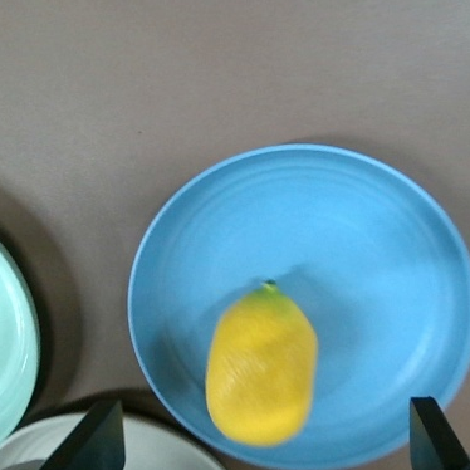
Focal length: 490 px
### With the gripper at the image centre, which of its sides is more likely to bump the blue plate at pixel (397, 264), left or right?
right

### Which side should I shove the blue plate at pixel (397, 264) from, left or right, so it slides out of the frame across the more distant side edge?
right

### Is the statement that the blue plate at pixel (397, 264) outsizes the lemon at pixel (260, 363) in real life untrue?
no

